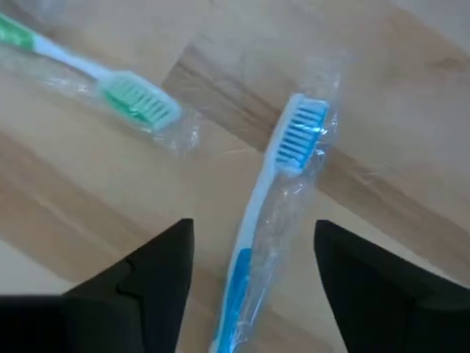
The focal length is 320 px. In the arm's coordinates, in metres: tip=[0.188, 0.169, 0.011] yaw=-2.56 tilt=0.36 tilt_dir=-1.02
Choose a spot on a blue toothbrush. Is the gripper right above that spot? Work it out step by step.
Blue toothbrush: at (288, 168)
Going straight down, the gripper lands at: (248, 223)
Gap right in the image ~ 0.015 m
Gap up in the image ~ 0.023 m
Image right, in the arm's axes = (cos(yaw), sin(yaw)) = (cos(-2.56), sin(-2.56)) = (-0.836, -0.549)
Image up, in the arm's axes = (-sin(yaw), cos(yaw)) = (0.549, -0.836)
Move = gap right * image right + gap up * image up = 0.015 * (-0.836, -0.549) + 0.023 * (0.549, -0.836) = (0.000, -0.027) m
Target = tip + move = (0.188, 0.169) + (0.000, -0.027) = (0.188, 0.142) m
Distance to move = sqrt(0.000**2 + (-0.027)**2) = 0.027 m
Lined up (within 0.02 m)? 0.027 >= 0.02, so no
